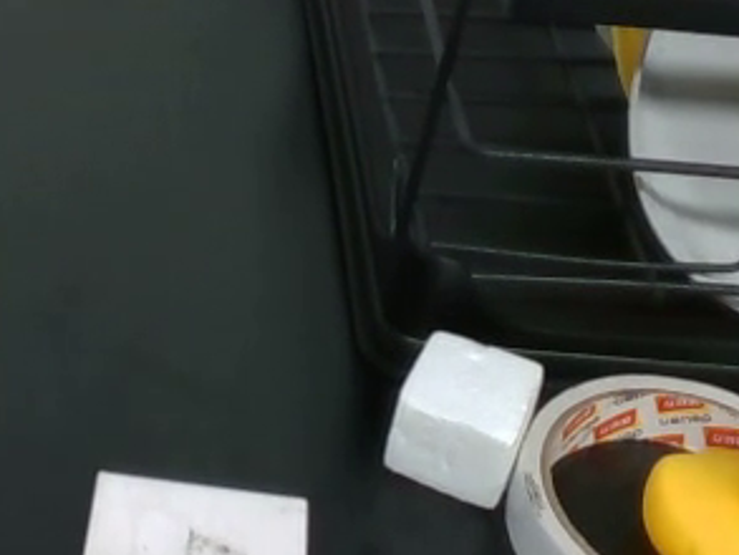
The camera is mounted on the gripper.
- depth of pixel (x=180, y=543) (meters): 0.356
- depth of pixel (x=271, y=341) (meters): 0.475
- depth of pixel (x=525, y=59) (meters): 0.641
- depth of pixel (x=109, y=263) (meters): 0.494
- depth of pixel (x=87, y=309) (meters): 0.472
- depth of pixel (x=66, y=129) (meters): 0.555
